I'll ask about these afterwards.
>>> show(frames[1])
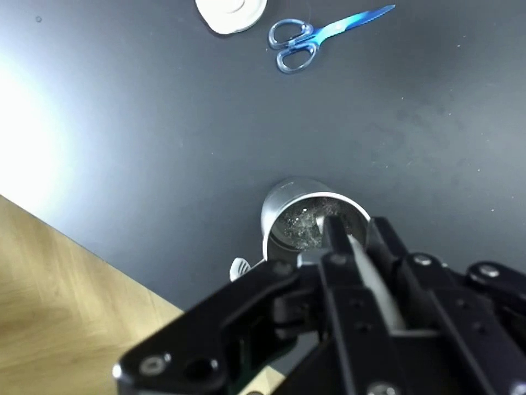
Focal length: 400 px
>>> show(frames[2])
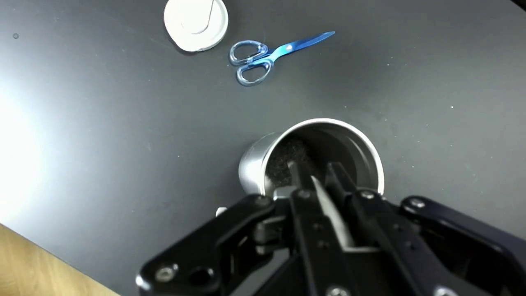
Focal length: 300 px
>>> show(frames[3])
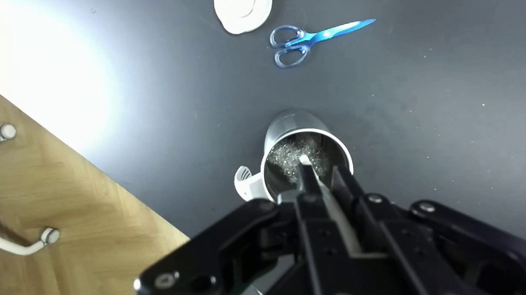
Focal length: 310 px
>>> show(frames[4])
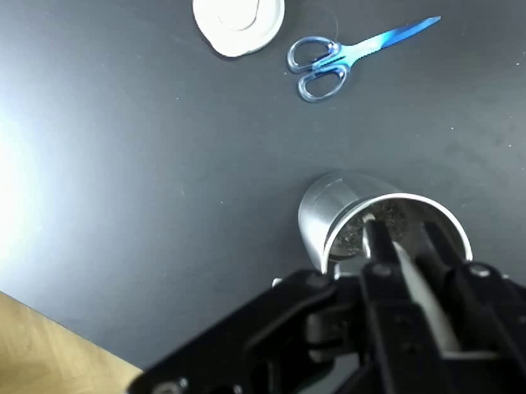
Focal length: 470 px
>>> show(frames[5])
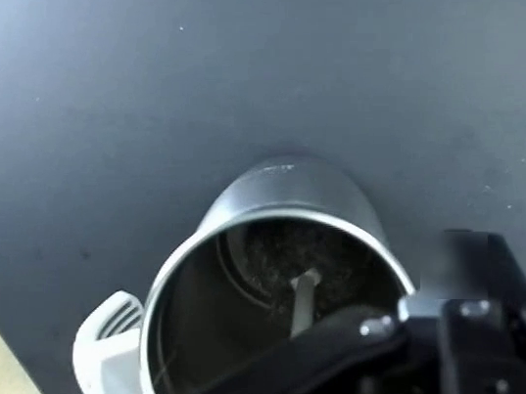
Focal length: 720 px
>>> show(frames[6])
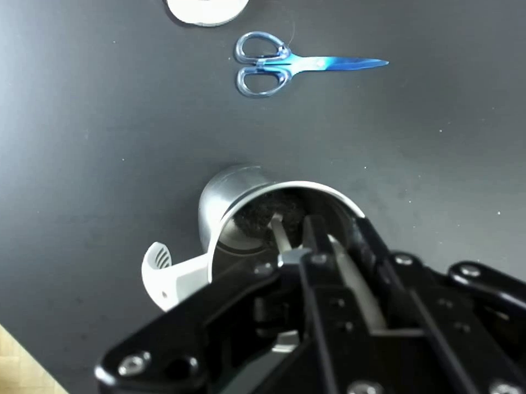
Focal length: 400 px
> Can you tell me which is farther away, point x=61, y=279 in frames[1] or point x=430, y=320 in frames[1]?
point x=61, y=279 in frames[1]
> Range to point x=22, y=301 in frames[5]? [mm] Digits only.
459
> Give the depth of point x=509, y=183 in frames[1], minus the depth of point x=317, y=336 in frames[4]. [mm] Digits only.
393
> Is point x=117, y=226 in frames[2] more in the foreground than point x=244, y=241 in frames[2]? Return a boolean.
False
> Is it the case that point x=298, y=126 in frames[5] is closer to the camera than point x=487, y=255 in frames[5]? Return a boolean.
False
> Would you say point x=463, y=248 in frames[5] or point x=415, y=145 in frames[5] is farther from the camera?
point x=415, y=145 in frames[5]
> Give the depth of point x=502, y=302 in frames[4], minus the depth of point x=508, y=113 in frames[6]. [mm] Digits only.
-353
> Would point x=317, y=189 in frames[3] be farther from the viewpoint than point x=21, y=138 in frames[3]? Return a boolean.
False
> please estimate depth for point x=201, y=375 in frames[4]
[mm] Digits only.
89
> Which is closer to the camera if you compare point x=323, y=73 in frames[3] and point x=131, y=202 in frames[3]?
point x=323, y=73 in frames[3]
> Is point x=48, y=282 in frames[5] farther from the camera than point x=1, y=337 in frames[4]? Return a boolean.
False
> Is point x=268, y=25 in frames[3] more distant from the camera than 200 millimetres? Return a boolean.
True
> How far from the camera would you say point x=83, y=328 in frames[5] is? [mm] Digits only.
448
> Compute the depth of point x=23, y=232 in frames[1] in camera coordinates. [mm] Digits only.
1294
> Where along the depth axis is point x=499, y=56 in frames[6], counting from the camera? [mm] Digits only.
446
